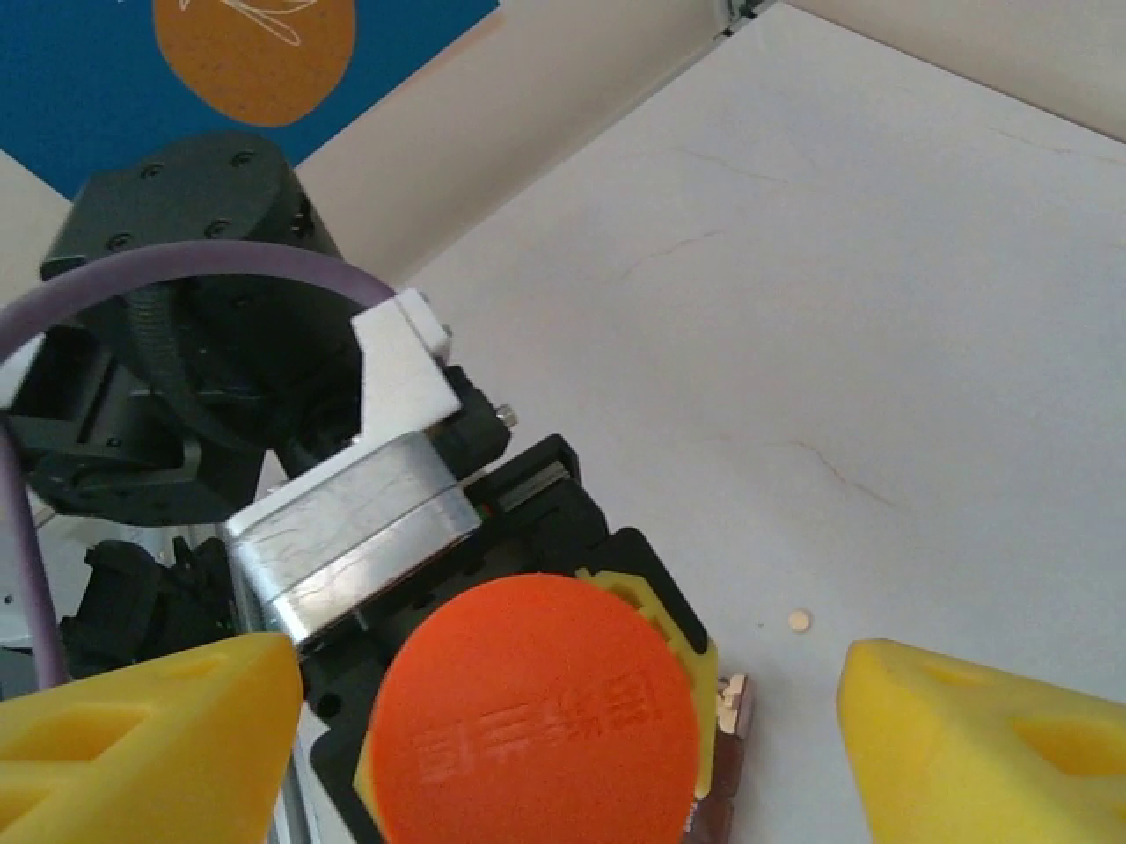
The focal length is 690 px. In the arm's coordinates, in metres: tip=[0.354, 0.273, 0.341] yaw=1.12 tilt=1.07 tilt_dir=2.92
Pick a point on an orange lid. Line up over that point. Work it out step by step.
Orange lid: at (533, 720)
Going straight down, the gripper lands at: (586, 678)
Offset right in the image ~ -0.007 m
Offset up in the image ~ -0.006 m
Image right, in the arm's axes = (cos(yaw), sin(yaw)) = (cos(1.12), sin(1.12)) = (0.436, 0.900)
Image up, in the arm's axes = (-sin(yaw), cos(yaw)) = (-0.900, 0.436)
Move = offset right * image right + offset up * image up = -0.007 * (0.436, 0.900) + (-0.006) * (-0.900, 0.436) = (0.002, -0.009) m
Target = tip + move = (0.354, 0.273) + (0.002, -0.009) = (0.356, 0.264) m
Distance to move = sqrt(0.002**2 + (-0.009)**2) = 0.009 m
Already lined up (within 0.02 m)? 0.009 < 0.02, so yes
